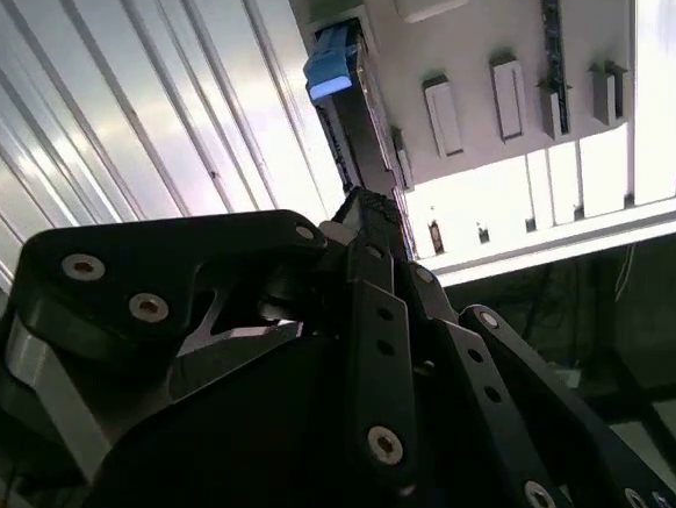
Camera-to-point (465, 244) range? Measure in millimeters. 405 mm
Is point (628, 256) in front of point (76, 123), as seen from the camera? no
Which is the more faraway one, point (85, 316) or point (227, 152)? point (227, 152)
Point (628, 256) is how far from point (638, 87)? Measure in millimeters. 1219 mm
